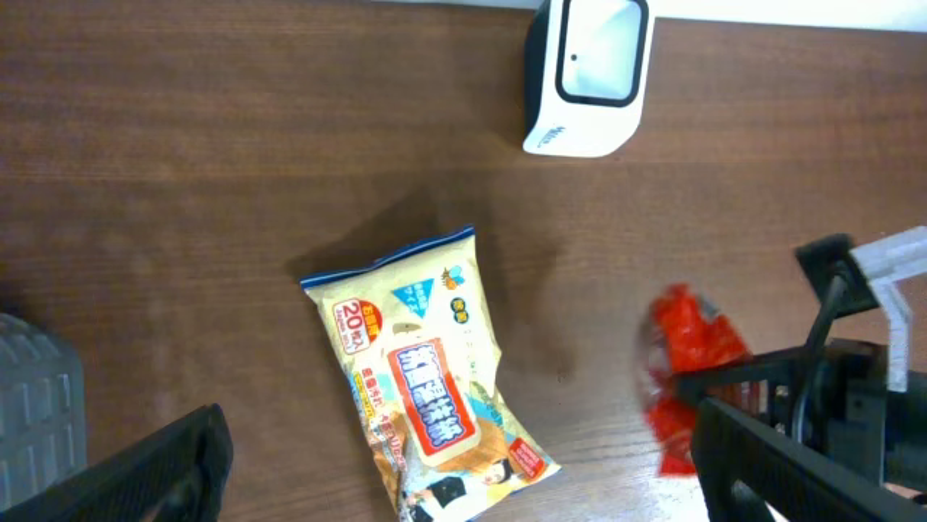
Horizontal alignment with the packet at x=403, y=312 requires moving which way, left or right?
left
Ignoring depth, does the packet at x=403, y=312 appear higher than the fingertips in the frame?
yes
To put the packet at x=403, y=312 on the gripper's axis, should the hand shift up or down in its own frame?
down
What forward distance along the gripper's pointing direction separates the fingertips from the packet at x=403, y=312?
~23.1cm
